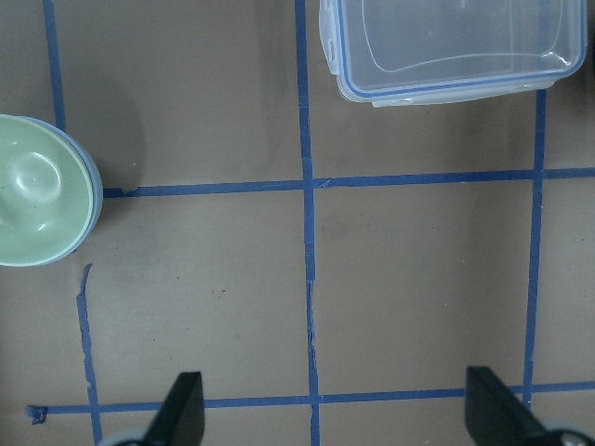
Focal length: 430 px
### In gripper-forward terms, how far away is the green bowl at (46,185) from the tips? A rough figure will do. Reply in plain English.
The forward distance from the fingertips along the gripper's pointing direction to the green bowl is 279 mm.

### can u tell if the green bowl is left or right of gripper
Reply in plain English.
To reach the green bowl, the hand has to go left.

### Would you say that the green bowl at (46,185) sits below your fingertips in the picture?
No.

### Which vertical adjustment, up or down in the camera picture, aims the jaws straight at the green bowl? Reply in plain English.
The gripper, to aim squarely at the green bowl, must move in the image up.

